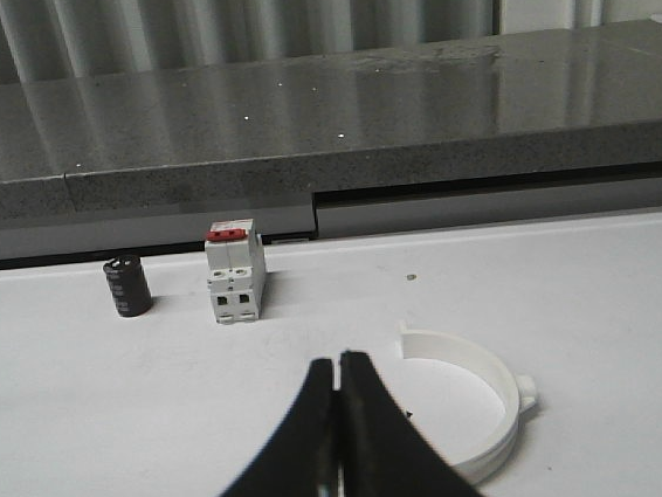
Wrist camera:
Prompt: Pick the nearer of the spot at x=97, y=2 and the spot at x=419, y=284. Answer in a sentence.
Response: The nearer one is the spot at x=419, y=284.

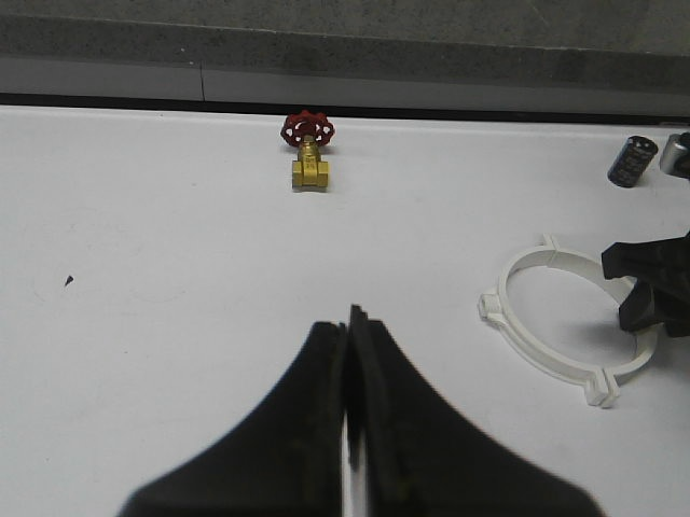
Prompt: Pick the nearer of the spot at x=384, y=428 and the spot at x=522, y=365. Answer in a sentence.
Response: The nearer one is the spot at x=384, y=428.

